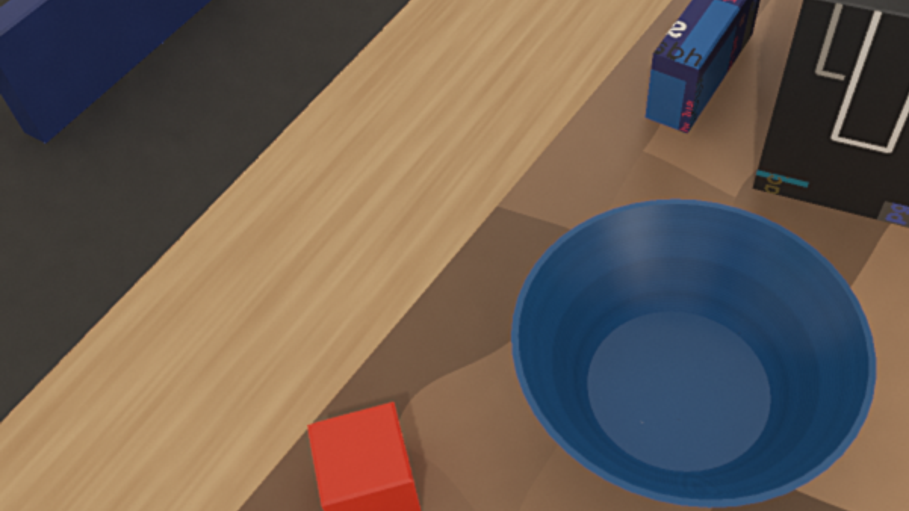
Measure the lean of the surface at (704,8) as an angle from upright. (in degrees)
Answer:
90 degrees.
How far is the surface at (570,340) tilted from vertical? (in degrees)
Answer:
37 degrees.
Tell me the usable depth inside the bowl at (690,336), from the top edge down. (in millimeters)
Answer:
25 millimeters.
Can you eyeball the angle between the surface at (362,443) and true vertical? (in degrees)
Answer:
90 degrees.
